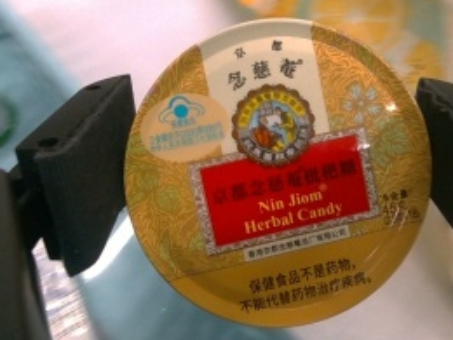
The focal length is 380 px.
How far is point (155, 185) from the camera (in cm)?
7.7
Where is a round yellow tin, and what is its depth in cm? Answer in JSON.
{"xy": [276, 161], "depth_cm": 7.8}
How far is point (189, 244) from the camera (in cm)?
7.8
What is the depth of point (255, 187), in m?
0.078
